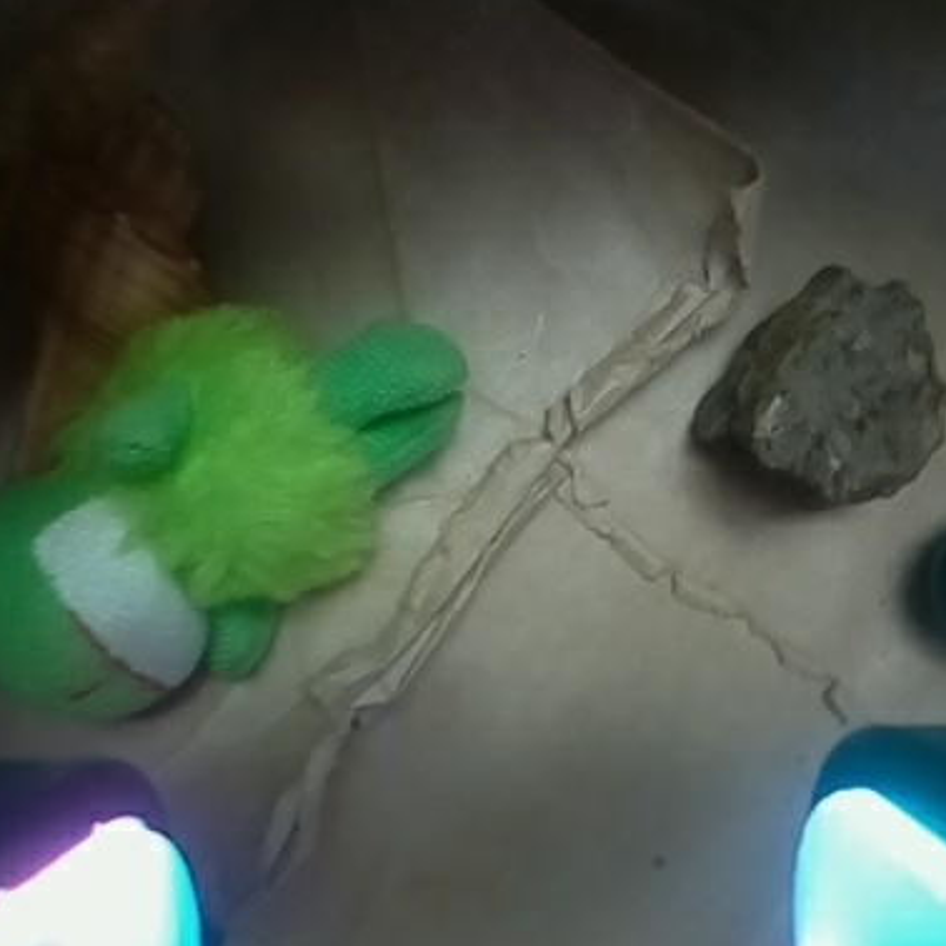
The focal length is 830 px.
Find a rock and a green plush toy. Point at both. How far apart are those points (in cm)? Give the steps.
Rock: at (832, 396), depth ≈ 11.3 cm
Green plush toy: at (208, 491), depth ≈ 10.2 cm
Difference across the image ≈ 8.4 cm
Depth difference = 11.3 - 10.2 = 1.1 cm
Straight-line distance = √(difference across the image² + depth difference²) = √(8.4² + 1.1²) = 8.5 cm
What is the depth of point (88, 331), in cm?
10.8
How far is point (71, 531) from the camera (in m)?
0.099
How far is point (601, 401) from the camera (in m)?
0.132
